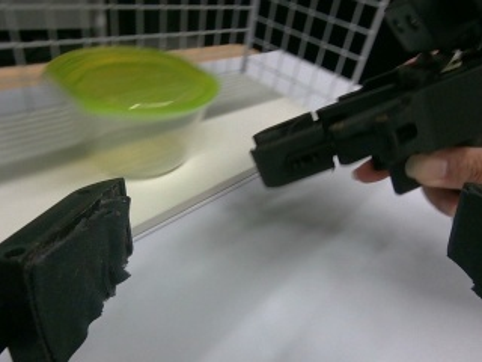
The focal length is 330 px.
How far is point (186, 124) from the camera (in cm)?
21.5
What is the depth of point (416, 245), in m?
0.263
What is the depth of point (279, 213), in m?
0.258
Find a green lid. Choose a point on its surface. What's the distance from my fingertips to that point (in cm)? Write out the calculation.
Where the fingertips would meet: at (287, 203), depth: about 11.4 cm
Green lid: at (133, 82), depth: about 23.1 cm
Forward = object depth - fingertip depth = 23.1 - 11.4 = 11.7 cm
Right of the fingertips: about -9.9 cm
Down from the fingertips: about -7.8 cm
Distance = sqrt(forward^2 + right^2 + down^2) = sqrt(11.7^2 + (-9.9)^2 + (-7.8)^2) = 17.2 cm
